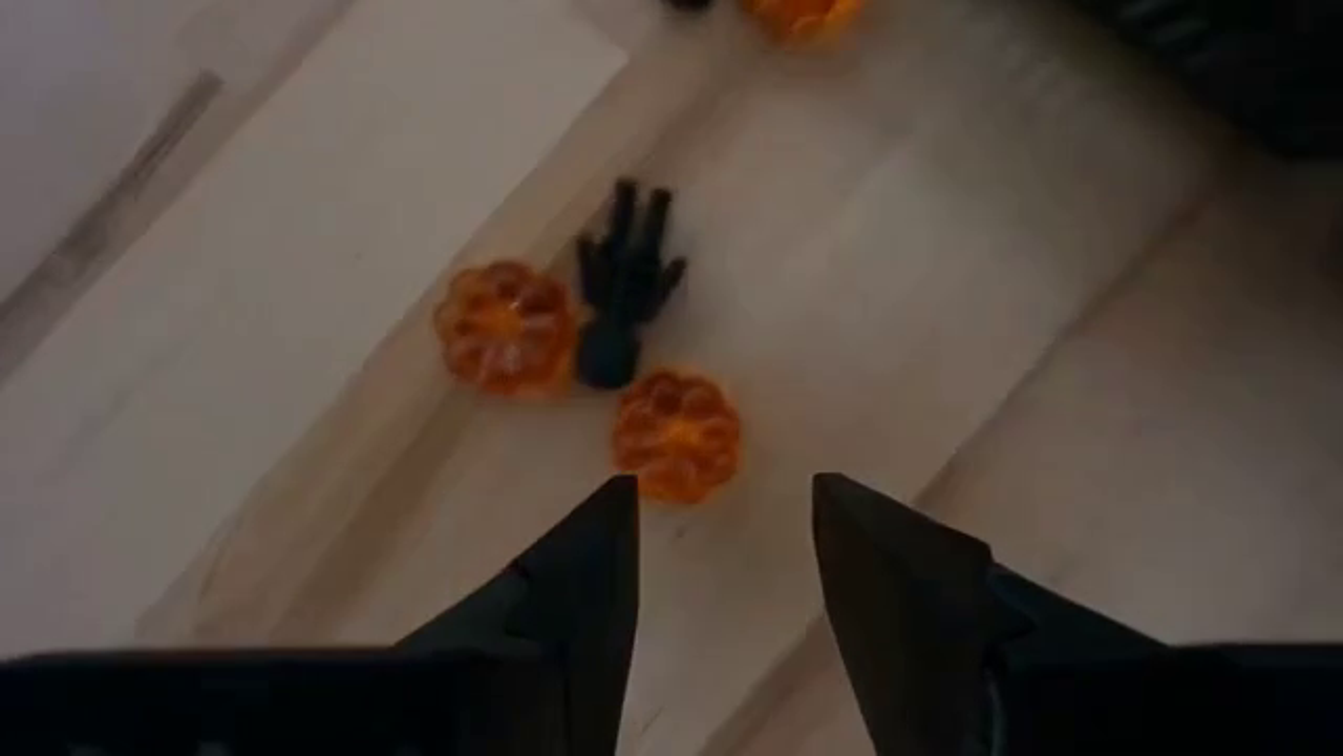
**Question:** Not the length, the width: how wide is the small translucent orange pumpkin trinket at x=678, y=423? Tell me briefly.
**Answer:** 22mm

**Question:** Say the depth of the small translucent orange pumpkin trinket at x=678, y=423. Tell me briefly.
**Answer:** Roughly 118mm from the viewpoint.

